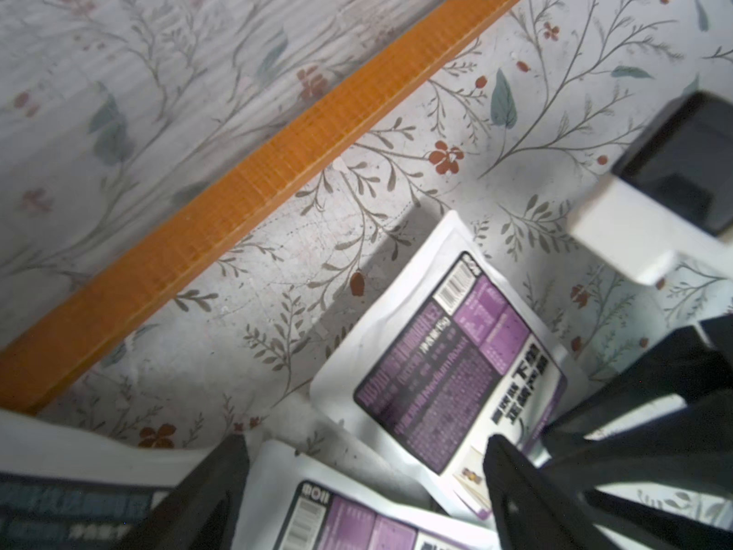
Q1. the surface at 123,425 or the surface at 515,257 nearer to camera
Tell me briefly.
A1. the surface at 123,425

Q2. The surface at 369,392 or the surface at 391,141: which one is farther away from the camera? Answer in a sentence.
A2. The surface at 391,141 is further.

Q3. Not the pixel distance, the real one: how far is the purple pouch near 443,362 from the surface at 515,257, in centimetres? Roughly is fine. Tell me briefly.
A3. About 7 centimetres.

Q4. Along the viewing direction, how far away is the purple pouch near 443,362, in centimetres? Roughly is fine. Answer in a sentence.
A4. The purple pouch near 443,362 sits about 14 centimetres away.

